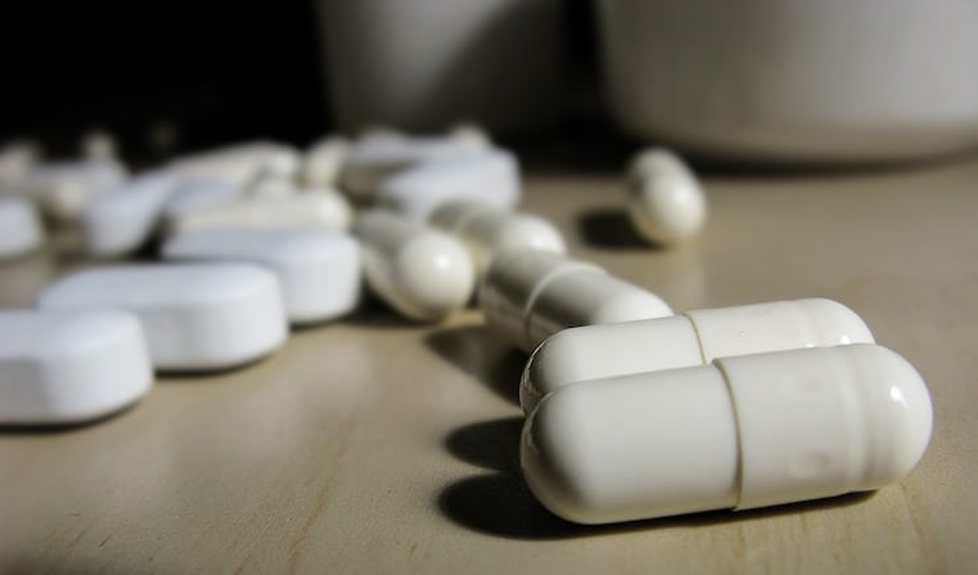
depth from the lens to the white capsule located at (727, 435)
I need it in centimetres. ~7.7 cm
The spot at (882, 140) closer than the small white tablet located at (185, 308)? No
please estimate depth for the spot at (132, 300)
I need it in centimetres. ~10.5 cm
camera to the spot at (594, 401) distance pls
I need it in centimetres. ~7.8 cm
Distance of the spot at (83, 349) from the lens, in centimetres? ~9.7 cm
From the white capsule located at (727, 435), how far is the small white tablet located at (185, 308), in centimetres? ~4.2 cm
